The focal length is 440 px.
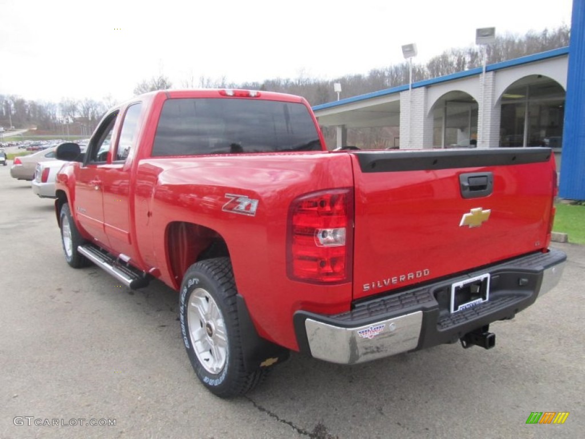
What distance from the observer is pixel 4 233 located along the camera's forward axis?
8.82 meters

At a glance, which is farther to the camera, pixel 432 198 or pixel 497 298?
pixel 497 298

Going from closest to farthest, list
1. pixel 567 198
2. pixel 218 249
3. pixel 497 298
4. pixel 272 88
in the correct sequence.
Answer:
pixel 497 298
pixel 218 249
pixel 567 198
pixel 272 88

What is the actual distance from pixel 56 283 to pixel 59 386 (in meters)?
2.77

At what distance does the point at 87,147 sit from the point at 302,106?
2533mm

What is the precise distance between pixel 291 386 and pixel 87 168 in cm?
331

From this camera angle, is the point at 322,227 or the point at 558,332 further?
the point at 558,332

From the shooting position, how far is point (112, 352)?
11.7ft

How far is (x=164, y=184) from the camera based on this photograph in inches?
124

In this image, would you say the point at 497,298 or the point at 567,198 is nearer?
the point at 497,298

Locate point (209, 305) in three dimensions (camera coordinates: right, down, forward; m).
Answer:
(-0.55, 0.57, 2.92)

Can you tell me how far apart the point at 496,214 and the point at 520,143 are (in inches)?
567

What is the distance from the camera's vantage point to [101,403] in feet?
9.34

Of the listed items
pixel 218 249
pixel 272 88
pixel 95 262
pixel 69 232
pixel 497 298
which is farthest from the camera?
pixel 272 88

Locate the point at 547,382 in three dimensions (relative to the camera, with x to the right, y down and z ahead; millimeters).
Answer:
(1738, 1110, 3008)

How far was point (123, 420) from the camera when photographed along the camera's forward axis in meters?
2.67

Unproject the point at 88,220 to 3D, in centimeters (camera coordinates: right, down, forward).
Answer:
(-230, 1, 497)

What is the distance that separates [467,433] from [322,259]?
1393mm

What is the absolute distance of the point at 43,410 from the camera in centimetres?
279

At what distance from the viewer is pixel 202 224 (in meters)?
2.73

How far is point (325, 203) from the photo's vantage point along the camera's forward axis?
6.67ft

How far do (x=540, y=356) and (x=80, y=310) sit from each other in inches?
167

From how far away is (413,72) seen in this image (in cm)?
4178
